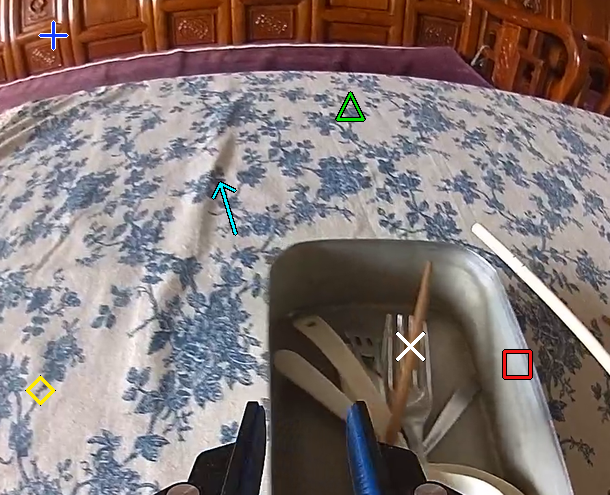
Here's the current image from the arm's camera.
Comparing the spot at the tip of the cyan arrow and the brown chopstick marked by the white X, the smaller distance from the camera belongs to the brown chopstick marked by the white X.
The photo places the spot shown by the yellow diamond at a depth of 20 cm.
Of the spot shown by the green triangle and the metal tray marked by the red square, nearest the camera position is the metal tray marked by the red square.
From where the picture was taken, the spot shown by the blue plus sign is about 100 cm away.
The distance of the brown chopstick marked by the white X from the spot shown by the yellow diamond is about 21 cm.
